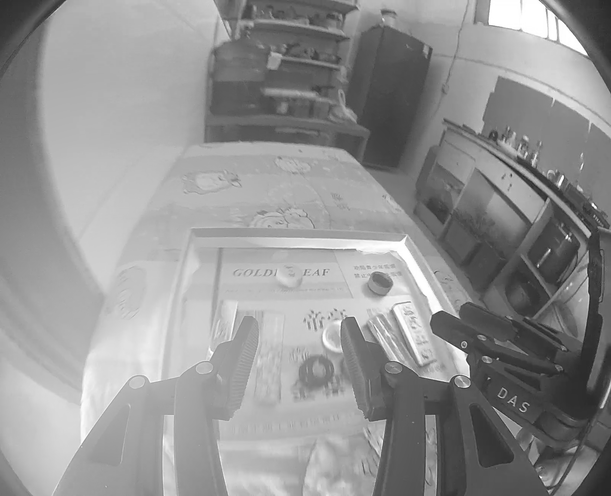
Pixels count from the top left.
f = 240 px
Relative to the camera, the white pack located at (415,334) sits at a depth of 220 mm.
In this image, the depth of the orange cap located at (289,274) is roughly 255 mm.
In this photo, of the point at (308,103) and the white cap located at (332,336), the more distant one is the point at (308,103).
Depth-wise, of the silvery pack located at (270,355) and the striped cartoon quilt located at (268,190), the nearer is the silvery pack.
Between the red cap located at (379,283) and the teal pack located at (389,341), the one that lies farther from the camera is the red cap.
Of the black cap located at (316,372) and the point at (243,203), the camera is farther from the point at (243,203).
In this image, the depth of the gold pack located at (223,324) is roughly 188 mm.
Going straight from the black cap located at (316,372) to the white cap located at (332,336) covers 40 mm.
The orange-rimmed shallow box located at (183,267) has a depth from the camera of 225 mm.
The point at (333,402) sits 174 mm from the camera.
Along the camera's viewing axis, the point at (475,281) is 1079 mm out.
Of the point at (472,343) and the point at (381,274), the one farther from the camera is the point at (381,274).
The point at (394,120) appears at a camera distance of 1801 mm.
